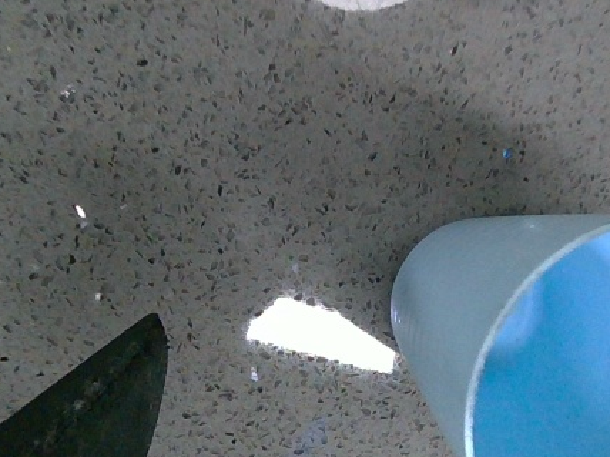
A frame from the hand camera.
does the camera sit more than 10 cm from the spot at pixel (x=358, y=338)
yep
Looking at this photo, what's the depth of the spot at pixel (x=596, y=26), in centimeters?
18.9 cm
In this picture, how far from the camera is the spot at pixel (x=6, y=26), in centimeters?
15.7 cm
